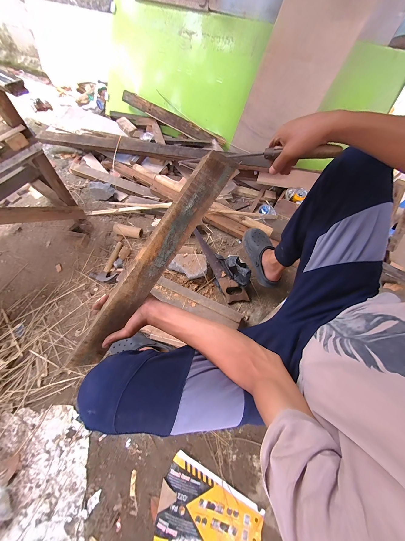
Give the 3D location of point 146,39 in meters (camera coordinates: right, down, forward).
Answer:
(-0.316, -1.298, 1.127)

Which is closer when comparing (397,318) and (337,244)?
(397,318)

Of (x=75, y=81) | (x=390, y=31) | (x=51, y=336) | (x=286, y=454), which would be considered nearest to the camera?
(x=286, y=454)

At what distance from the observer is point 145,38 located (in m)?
1.124

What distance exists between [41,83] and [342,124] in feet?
7.844

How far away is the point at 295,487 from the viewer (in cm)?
19.2

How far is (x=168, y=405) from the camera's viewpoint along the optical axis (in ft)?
0.977

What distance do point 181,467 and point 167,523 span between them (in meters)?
0.128

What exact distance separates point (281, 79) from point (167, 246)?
1092 millimetres

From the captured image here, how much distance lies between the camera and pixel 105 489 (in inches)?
25.06

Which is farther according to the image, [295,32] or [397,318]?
[295,32]

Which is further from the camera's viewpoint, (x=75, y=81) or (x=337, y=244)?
(x=75, y=81)

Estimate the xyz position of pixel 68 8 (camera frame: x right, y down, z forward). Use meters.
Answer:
(-0.875, -1.703, 1.304)

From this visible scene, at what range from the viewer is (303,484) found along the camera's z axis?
0.190 metres

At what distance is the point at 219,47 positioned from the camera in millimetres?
1044

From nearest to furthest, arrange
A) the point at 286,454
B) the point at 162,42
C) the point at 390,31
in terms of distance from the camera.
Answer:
the point at 286,454, the point at 390,31, the point at 162,42

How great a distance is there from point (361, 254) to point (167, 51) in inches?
58.57

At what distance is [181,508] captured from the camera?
23.86 inches

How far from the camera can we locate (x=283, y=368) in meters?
0.350

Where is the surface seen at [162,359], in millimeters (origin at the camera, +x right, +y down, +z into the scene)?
(-71, 155, 351)

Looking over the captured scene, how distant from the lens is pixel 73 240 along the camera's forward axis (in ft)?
3.170

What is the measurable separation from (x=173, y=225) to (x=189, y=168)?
94.7 cm

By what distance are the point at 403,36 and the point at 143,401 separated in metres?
1.694
